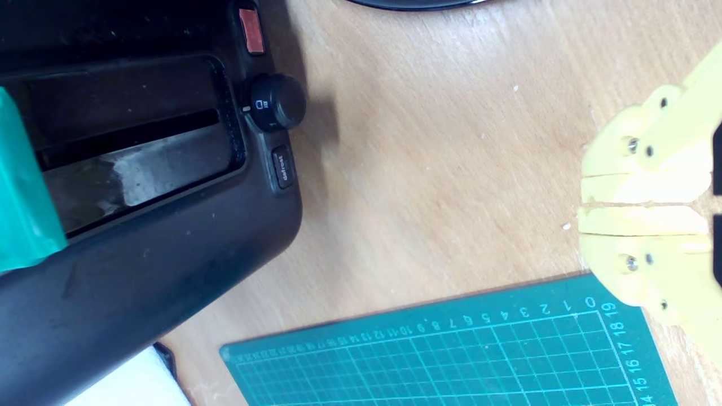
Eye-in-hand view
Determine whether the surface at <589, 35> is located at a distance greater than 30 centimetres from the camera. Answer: Nope.
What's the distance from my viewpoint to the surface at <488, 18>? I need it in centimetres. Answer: 25 centimetres.
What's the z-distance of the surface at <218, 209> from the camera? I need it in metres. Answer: 0.26 metres.
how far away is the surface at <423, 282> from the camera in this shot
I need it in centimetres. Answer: 33 centimetres.
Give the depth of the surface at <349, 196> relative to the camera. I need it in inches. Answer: 13 inches.
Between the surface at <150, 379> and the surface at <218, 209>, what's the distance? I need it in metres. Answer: 0.42 metres.
